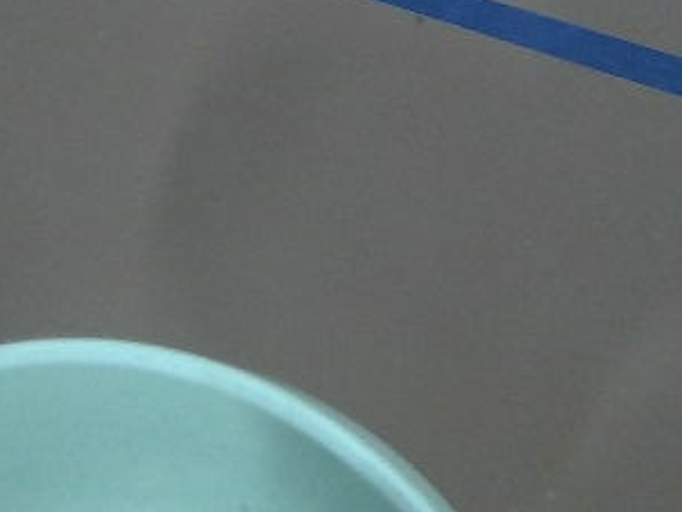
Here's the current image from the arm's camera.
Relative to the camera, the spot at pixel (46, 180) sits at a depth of 13.6 inches.
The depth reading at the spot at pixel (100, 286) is 13.3 inches.
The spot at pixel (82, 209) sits 13.4 inches from the camera.
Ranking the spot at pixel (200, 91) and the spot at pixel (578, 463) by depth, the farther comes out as the spot at pixel (200, 91).
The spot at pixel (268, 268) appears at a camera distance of 12.4 inches.
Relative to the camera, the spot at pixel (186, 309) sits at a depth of 12.8 inches.
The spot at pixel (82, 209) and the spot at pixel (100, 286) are 1.0 inches apart.
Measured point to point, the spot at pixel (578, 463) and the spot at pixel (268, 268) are 4.2 inches apart.
